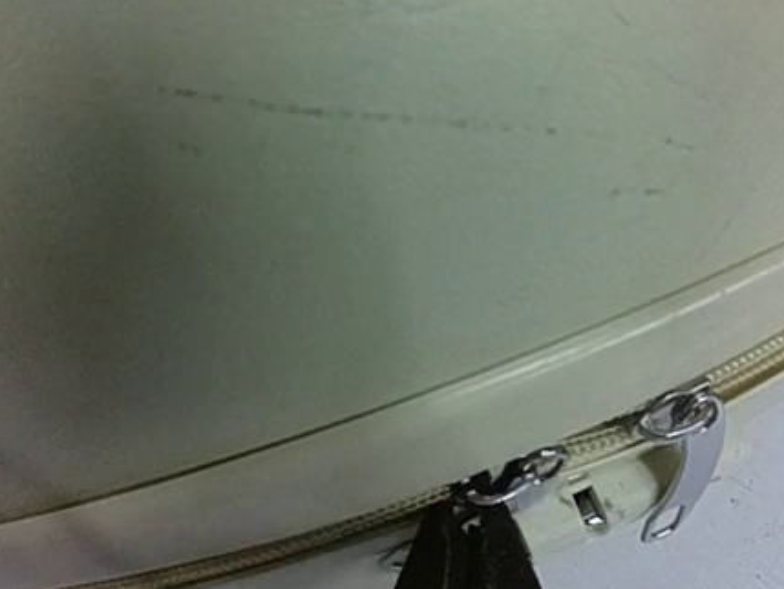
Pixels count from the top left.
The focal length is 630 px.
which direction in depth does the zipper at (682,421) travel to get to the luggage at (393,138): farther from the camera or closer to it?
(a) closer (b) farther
a
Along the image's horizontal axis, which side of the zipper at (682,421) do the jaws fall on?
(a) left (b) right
a
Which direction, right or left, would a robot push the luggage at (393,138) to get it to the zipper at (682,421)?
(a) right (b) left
a
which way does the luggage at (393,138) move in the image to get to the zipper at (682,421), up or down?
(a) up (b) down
b
